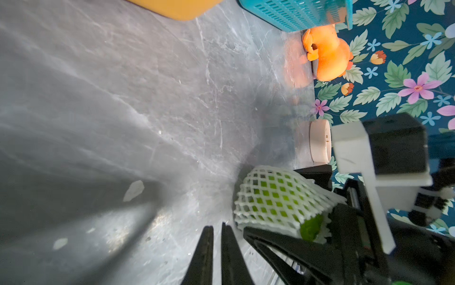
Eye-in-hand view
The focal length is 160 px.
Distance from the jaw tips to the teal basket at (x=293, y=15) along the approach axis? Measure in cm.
Roughly 22.5 cm ahead of the tips.

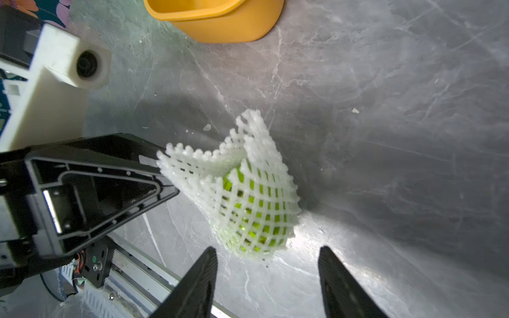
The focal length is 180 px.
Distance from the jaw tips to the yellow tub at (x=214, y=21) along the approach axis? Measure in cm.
Roughly 15.1 cm ahead of the tips.

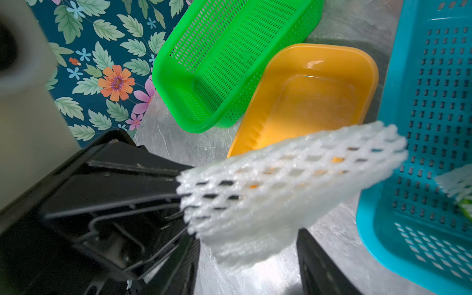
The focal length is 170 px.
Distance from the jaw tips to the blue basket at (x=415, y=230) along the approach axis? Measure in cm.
Roughly 6.7 cm ahead of the tips.

